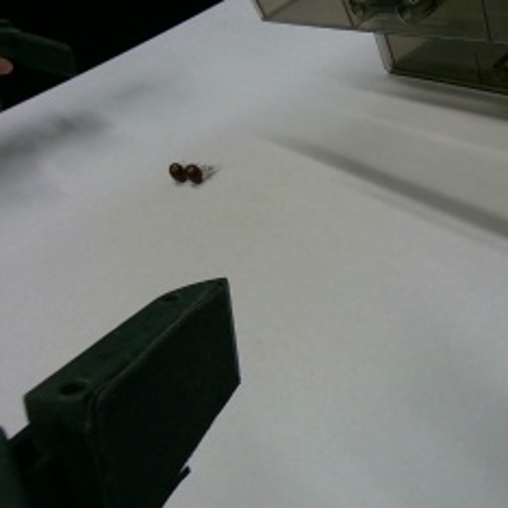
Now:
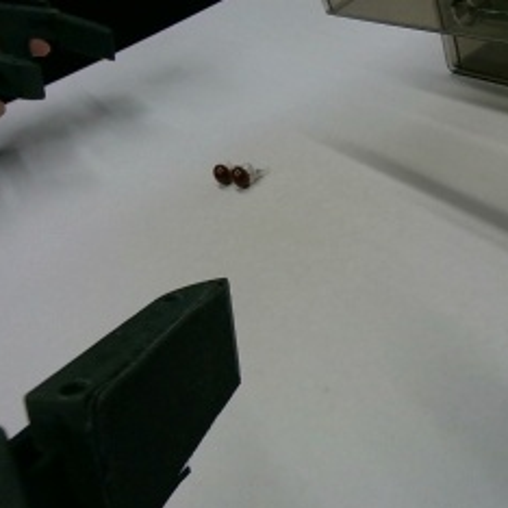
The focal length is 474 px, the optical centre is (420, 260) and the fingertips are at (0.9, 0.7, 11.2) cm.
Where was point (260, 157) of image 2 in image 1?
[213, 156]
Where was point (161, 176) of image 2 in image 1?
[122, 180]
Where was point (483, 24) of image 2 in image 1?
[374, 18]
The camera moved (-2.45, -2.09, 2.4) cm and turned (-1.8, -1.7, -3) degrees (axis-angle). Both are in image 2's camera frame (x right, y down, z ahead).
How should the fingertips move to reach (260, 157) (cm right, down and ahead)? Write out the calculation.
In image 1: (213, 156)
Lens distortion: small
Corrected for the turn = (213, 156) rotated by (1.8, 1.7, 3) degrees = (234, 131)
Parallax in x = 234 − 260 = -26 px
Pixels from centre = 234 − 420 = -186 px
Depth = (focal length × move right − pixels from centre × move ahead) ÷ parallax = (474 × (-2.45) − (-186) × 2.4) ÷ (-26) = (-1161.3 − (-446.4)) ÷ (-26) = -714.9 ÷ (-26) = 27.5 cm
Right of the camera = (x − centre x) × depth ÷ focal length = (260 − 420) × 27.5 ÷ 474 = -9.3 cm
Down from the camera = (y − centre y) × depth ÷ focal length = (157 − 260) × 27.5 ÷ 474 = -6.0 cm
From the fingertips = (right, down, depth) − fingertips = (-9.3, -6.0, 27.5) − (0.9, 0.7, 11.2) = (-10.2, -6.7, 16.3) cm
Between the fingers? no
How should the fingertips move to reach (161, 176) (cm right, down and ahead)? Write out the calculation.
In image 1: (122, 180)
Lens distortion: small
Corrected for the turn = (122, 180) rotated by (1.8, 1.7, 3) degrees = (144, 151)
Parallax in y = 151 − 176 = -25 px
Pixels from centre = 151 − 260 = -109 px
Depth = (focal length × move down − pixels from centre × move ahead) ÷ parallax = (474 × (-2.09) − (-109) × 2.4) ÷ (-25) = (-990.66 − (-261.6)) ÷ (-25) = -729.06 ÷ (-25) = 29.2 cm
Right of the camera = (x − centre x) × depth ÷ focal length = (161 − 420) × 29.2 ÷ 474 = -16.0 cm
Down from the camera = (y − centre y) × depth ÷ focal length = (176 − 260) × 29.2 ÷ 474 = -5.2 cm
From the fingertips = (right, down, depth) − fingertips = (-16.0, -5.2, 29.2) − (0.9, 0.7, 11.2) = (-16.9, -5.9, 18.0) cm
Between the fingers? no
